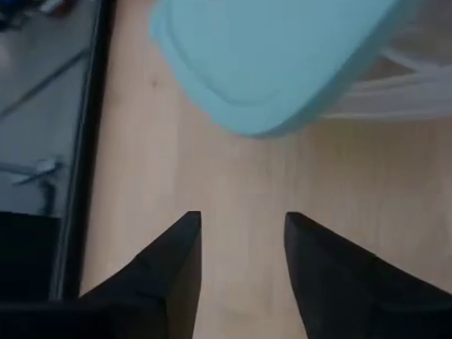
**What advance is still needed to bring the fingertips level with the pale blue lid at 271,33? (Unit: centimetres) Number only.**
5.5

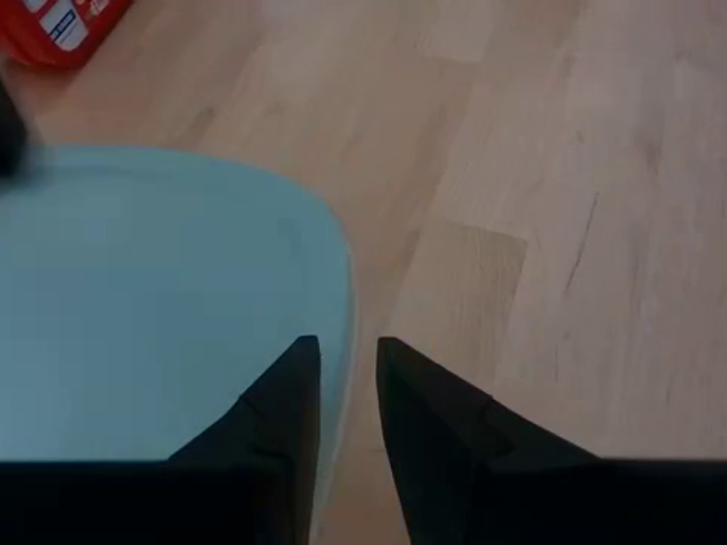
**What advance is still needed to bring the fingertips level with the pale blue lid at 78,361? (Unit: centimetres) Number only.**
8.8

